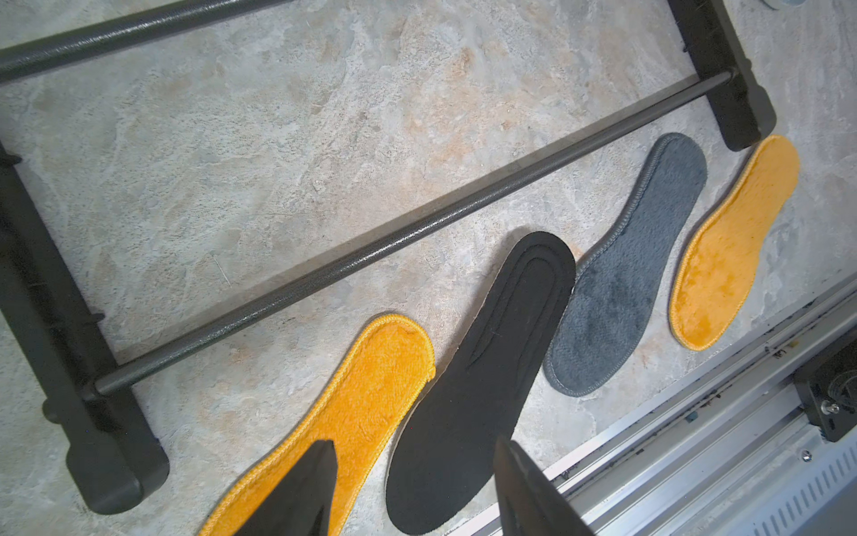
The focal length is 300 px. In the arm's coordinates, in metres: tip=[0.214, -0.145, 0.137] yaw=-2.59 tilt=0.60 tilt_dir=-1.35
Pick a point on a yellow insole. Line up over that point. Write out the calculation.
Yellow insole: pixel (371, 394)
Where the gripper would land: (379, 372)
Error right in the picture ≈ -0.006 m
Error up in the picture ≈ -0.014 m
Picture right, in the arm's axes = (cos(yaw), sin(yaw)) = (cos(-2.59), sin(-2.59)) = (-0.852, -0.524)
Picture up, in the arm's axes = (-sin(yaw), cos(yaw)) = (0.524, -0.852)
Move = error right * picture right + error up * picture up = -0.006 * (-0.852, -0.524) + (-0.014) * (0.524, -0.852) = (-0.002, 0.015) m
Goal = tip + move = (0.214, -0.145) + (-0.002, 0.015) = (0.212, -0.130) m
Distance to move = sqrt((-0.002)^2 + 0.015^2) = 0.015 m
Already lined up (within 0.02 m)? 0.015 < 0.02, so yes
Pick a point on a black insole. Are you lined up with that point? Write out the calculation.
Black insole: pixel (486, 371)
Where the gripper would land: (379, 372)
Error right in the picture ≈ 0.081 m
Error up in the picture ≈ -0.003 m
Picture right, in the arm's axes = (cos(yaw), sin(yaw)) = (cos(-2.59), sin(-2.59)) = (-0.852, -0.524)
Picture up, in the arm's axes = (-sin(yaw), cos(yaw)) = (0.524, -0.852)
Move = error right * picture right + error up * picture up = 0.081 * (-0.852, -0.524) + (-0.003) * (0.524, -0.852) = (-0.071, -0.040) m
Goal = tip + move = (0.214, -0.145) + (-0.071, -0.040) = (0.143, -0.185) m
Distance to move = sqrt((-0.071)^2 + (-0.040)^2) = 0.081 m
Lined up (within 0.02 m)? 0.081 >= 0.02, so no
